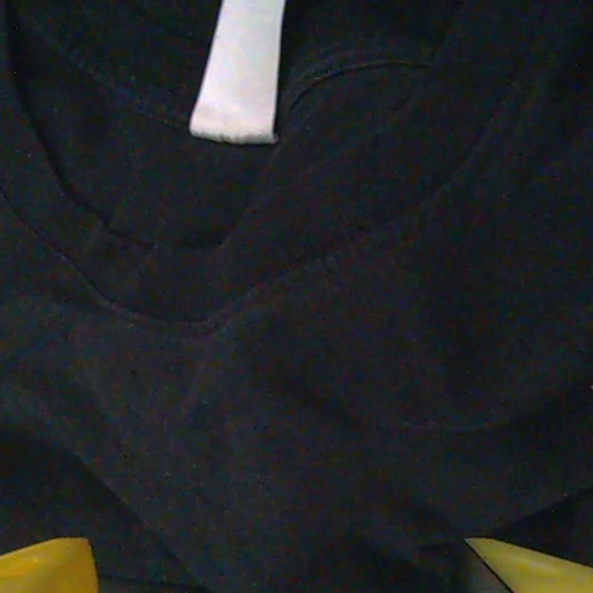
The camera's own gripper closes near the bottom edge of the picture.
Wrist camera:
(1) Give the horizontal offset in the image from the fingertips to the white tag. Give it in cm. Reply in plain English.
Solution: About 0.9 cm to the left.
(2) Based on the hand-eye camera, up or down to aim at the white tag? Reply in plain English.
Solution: Go up.
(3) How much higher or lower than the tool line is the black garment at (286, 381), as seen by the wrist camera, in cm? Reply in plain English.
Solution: You need 0.8 cm up.
